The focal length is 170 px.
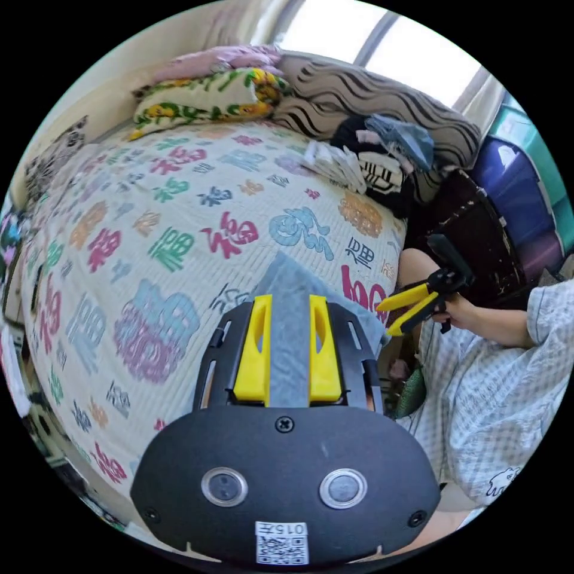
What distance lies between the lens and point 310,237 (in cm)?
45.9

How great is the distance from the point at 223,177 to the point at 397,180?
678 mm

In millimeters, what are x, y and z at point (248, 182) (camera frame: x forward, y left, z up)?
(482, 136, 370)

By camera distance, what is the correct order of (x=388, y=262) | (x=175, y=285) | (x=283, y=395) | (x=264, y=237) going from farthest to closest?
(x=388, y=262) → (x=264, y=237) → (x=175, y=285) → (x=283, y=395)

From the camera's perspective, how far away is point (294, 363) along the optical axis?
0.300 metres

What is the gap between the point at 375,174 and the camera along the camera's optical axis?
0.546 m

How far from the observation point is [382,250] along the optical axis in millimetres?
525

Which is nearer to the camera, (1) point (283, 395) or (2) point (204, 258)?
(1) point (283, 395)

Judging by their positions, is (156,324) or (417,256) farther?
(417,256)

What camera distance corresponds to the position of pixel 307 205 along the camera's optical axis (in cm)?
50.5

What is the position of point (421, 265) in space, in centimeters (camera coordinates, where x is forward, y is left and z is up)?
(46.1, -44.7, 9.6)

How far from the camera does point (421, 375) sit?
41.4 centimetres

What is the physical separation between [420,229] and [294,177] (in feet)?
2.413

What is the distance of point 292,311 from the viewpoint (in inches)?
13.43

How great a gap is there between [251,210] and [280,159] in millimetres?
366

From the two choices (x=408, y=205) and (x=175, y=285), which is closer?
(x=175, y=285)

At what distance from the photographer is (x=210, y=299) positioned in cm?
33.9

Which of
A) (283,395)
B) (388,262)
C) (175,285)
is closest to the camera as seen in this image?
(283,395)

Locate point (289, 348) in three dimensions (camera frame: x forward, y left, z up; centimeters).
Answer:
(30.9, -0.1, -10.5)

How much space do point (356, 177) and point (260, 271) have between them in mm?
586

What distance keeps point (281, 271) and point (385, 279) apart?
1.097 ft

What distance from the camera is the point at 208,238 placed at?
15.06 inches

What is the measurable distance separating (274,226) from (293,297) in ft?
0.703
